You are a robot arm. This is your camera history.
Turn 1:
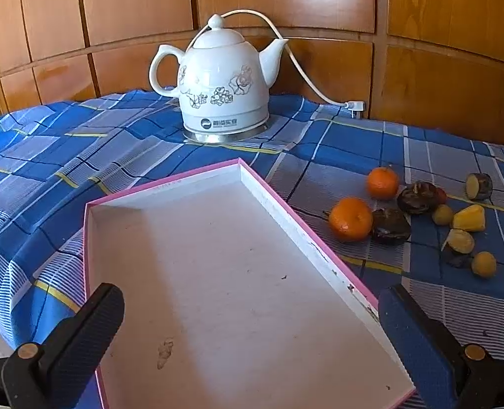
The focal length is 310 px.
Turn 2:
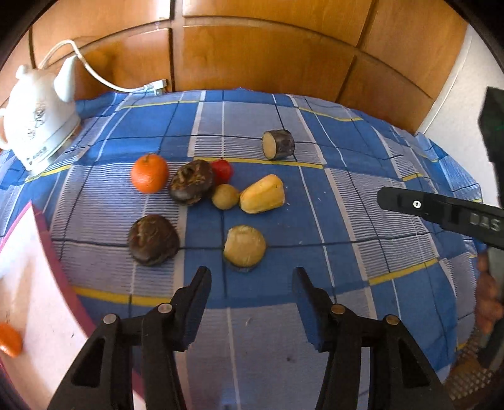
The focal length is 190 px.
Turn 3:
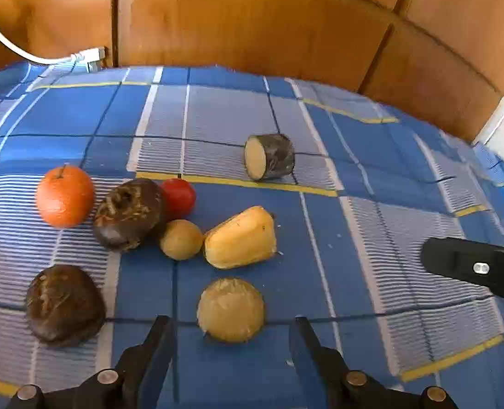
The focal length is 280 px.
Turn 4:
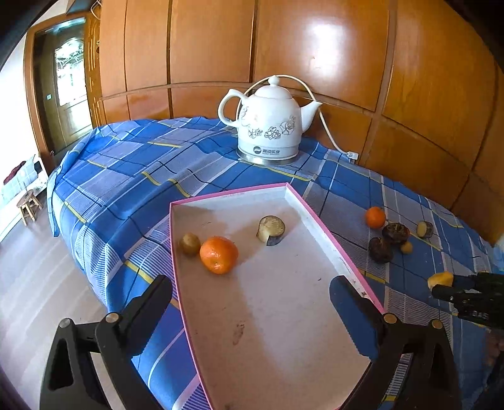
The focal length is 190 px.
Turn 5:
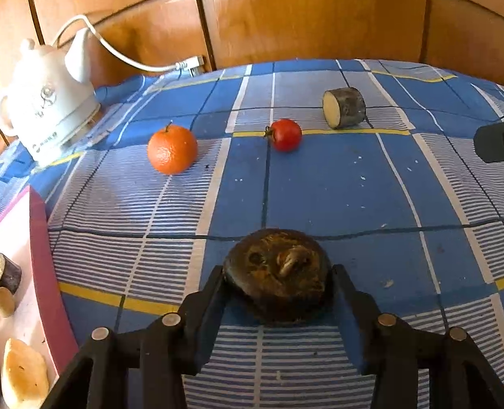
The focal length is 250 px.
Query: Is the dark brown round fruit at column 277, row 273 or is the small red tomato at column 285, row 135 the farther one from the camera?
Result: The small red tomato.
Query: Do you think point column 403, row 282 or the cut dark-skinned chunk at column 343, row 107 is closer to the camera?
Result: Point column 403, row 282.
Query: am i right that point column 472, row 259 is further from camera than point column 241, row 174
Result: No.
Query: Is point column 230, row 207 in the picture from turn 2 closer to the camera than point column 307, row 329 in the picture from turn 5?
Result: No.
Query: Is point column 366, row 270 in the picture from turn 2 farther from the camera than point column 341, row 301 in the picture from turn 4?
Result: Yes.
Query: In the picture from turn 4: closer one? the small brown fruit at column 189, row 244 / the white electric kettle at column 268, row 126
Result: The small brown fruit.
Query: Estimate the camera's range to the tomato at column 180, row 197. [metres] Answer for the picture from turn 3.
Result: 0.171 m.
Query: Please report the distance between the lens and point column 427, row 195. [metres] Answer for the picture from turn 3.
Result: 0.287 m.
